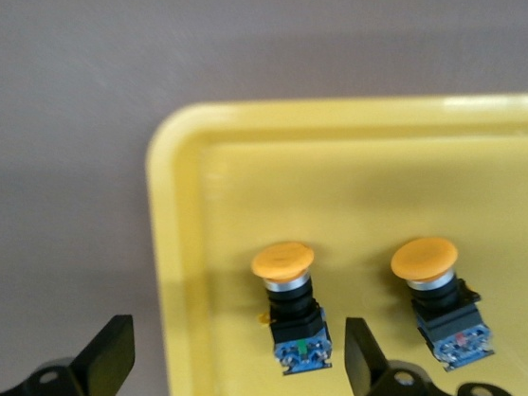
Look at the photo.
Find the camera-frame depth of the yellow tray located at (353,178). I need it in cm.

It's 23.4 cm away.

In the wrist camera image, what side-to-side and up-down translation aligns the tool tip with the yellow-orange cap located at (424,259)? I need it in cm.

Shift 10.5 cm right and 1.4 cm up.

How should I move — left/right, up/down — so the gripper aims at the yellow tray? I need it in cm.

Move 6.6 cm right and 6.1 cm up to align with the yellow tray.

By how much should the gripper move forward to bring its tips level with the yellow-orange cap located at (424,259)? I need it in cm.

About 5.7 cm, forward only.

